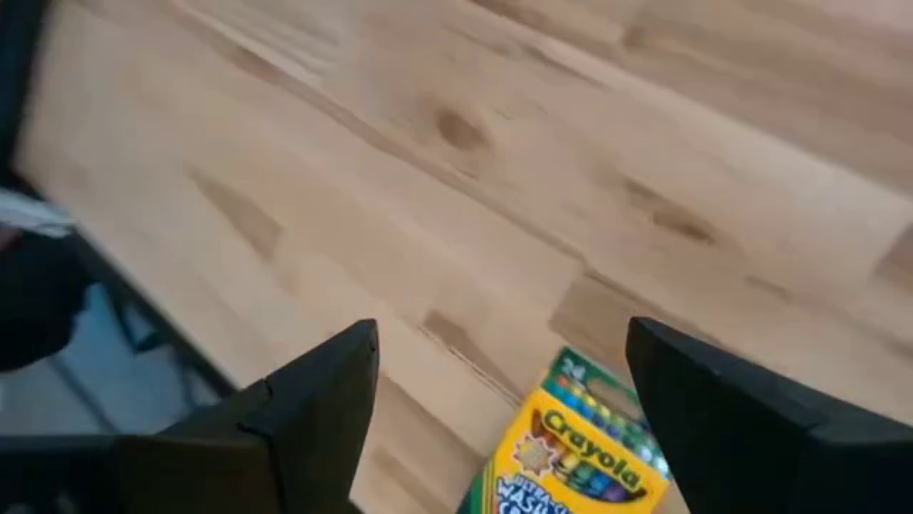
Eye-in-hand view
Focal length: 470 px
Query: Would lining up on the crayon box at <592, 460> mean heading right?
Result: yes
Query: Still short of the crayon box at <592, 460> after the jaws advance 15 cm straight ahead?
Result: no
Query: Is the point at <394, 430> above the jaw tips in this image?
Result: no
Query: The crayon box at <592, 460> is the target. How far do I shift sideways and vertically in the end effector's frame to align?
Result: 5.0 cm to the right, 11.1 cm down
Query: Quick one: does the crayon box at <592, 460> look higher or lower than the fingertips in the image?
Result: lower
